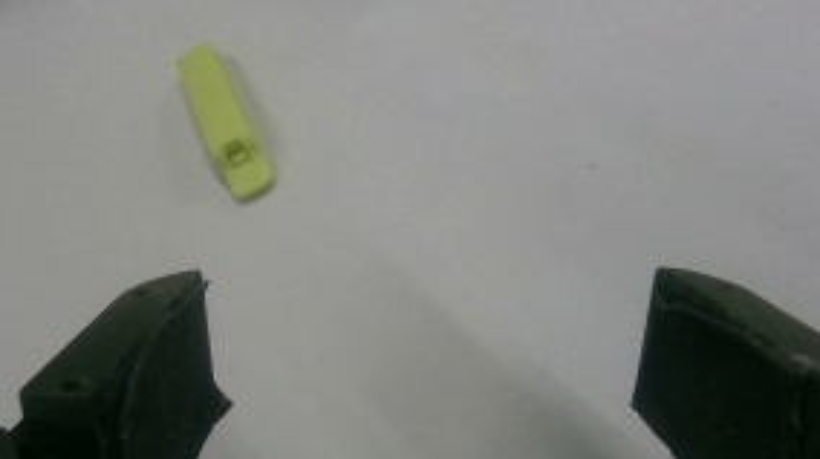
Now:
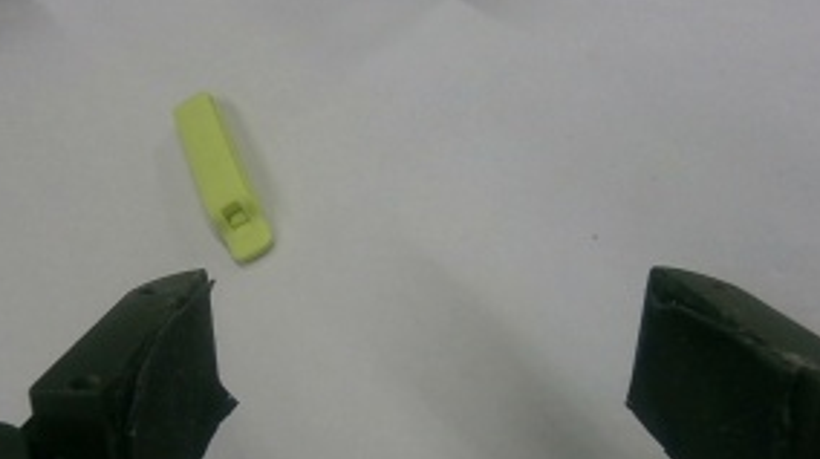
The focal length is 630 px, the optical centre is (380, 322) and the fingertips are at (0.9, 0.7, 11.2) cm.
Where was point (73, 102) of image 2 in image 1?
[76, 61]
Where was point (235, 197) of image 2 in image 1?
[237, 136]
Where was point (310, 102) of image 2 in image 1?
[311, 54]
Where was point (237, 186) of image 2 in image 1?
[239, 126]
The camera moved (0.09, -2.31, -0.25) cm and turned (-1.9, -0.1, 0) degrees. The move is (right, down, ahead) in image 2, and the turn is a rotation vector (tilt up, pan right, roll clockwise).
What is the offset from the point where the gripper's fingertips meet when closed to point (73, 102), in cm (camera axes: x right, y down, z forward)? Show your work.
Same point in image 1: (76, 61)
Lens distortion: small
Without the rotation = (76, 61) rotated by (1.9, 0.1, 0) degrees = (73, 36)
Parallax in y = 36 - 102 = -66 px
Pixels from centre = 36 - 322 = -286 px
Depth = (focal length · move down - pixels from centre · move ahead) / parallax = (630 · (-2.31) - (-286) · (-0.25)) / (-66) = (-1455.3 - 71.5) / (-66) = -1526.8 / (-66) = 23.1 cm
Right of the camera = (x - centre x) · depth / focal length = (73 - 380) · 23.1 / 630 = -11.3 cm
Down from the camera = (y - centre y) · depth / focal length = (102 - 322) · 23.1 / 630 = -8.1 cm
Offset = (right, down, depth) - fingertips = (-11.3, -8.1, 23.1) - (0.9, 0.7, 11.2) = (-12.2, -8.8, 11.9) cm
Would closing now pinch that exact spot? no
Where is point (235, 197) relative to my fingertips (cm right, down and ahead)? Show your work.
Same point in image 1: (237, 136)
Lens distortion: small
Without the rotation = (237, 136) rotated by (1.9, 0.1, 0) degrees = (237, 113)
Parallax in y = 113 - 197 = -84 px
Pixels from centre = 113 - 322 = -209 px
Depth = (focal length · move down - pixels from centre · move ahead) / parallax = (630 · (-2.31) - (-209) · (-0.25)) / (-84) = (-1455.3 - 52.25) / (-84) = -1507.55 / (-84) = 17.9 cm
Right of the camera = (x - centre x) · depth / focal length = (235 - 380) · 17.9 / 630 = -4.1 cm
Down from the camera = (y - centre y) · depth / focal length = (197 - 322) · 17.9 / 630 = -3.6 cm
Offset = (right, down, depth) - fingertips = (-4.1, -3.6, 17.9) - (0.9, 0.7, 11.2) = (-5.0, -4.3, 6.7) cm
Would closing now pinch that exact spot? no
